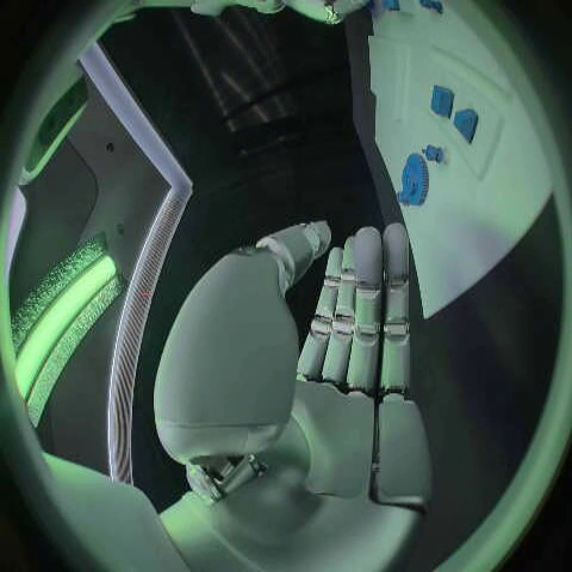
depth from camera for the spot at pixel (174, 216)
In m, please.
1.50 m.
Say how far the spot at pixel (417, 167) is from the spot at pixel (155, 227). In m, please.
1.95 m.
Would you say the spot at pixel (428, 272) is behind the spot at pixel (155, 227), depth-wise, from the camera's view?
No.
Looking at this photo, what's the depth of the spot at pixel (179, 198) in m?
1.53 m.
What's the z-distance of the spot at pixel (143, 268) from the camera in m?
1.19 m.
